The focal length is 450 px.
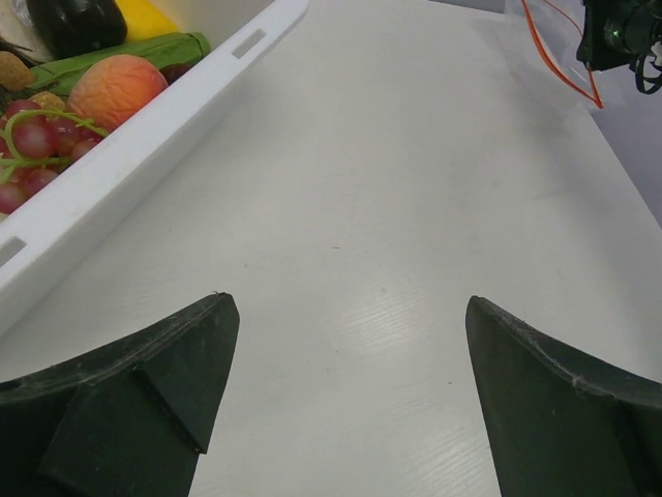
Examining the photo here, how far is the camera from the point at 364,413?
38.0cm

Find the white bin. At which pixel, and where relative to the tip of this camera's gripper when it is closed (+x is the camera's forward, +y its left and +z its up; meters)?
(116, 192), offset (0.086, 0.115, 0.047)

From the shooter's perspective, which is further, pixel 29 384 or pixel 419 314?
pixel 419 314

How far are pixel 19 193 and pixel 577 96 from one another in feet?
2.79

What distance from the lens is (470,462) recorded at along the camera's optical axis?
397 mm

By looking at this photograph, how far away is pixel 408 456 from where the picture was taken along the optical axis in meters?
0.38

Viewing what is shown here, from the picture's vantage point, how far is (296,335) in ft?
1.27

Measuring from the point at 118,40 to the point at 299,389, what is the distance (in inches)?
12.66

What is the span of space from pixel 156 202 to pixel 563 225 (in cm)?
51.5

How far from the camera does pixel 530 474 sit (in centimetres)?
8.6

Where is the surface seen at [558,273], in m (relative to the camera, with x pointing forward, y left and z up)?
(0.554, -0.292, -0.033)

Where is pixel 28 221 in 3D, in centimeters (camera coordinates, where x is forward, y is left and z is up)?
(20.7, 13.3, 1.2)

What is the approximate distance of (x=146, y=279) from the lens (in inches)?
14.17

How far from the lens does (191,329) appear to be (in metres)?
0.11

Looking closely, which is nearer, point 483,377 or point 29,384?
point 29,384

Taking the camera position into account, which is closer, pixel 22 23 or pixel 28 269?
pixel 28 269

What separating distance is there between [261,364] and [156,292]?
99 mm

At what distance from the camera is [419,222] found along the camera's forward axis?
0.50 meters
